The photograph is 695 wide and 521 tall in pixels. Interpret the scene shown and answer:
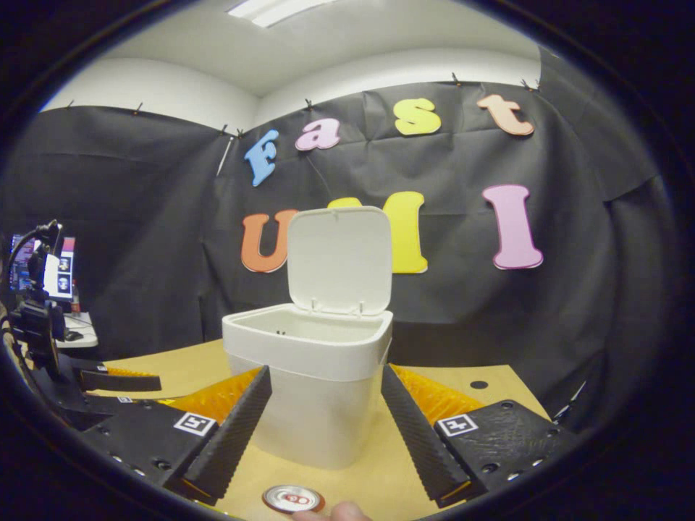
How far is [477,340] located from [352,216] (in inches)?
22.56

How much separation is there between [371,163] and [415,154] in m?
0.17

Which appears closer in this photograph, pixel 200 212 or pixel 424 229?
pixel 424 229

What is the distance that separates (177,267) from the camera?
37.26 inches

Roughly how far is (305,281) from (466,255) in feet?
1.57

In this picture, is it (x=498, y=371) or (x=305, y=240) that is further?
(x=498, y=371)

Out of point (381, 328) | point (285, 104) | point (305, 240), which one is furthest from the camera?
point (285, 104)

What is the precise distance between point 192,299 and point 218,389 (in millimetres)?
1174

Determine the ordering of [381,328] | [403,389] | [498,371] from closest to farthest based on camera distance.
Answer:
[403,389] < [381,328] < [498,371]

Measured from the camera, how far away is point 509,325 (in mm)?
548

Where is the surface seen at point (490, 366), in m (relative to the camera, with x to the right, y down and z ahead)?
(0.481, 0.385, 0.570)

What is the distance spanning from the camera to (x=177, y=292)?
0.93 metres

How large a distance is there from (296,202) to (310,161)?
0.745 feet

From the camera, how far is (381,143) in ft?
2.58

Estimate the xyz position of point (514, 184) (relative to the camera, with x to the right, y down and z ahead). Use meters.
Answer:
(0.536, -0.276, 0.550)

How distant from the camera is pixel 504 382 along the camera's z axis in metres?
0.45

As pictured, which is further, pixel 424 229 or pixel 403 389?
pixel 424 229

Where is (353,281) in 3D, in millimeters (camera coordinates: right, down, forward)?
(11, 42, 397)

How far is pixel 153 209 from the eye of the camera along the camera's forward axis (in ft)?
2.80

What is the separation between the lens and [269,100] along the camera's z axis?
62.99 inches

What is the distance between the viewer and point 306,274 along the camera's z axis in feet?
1.41

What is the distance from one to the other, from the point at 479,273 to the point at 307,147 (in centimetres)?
91.3

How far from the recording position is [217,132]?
3.670ft
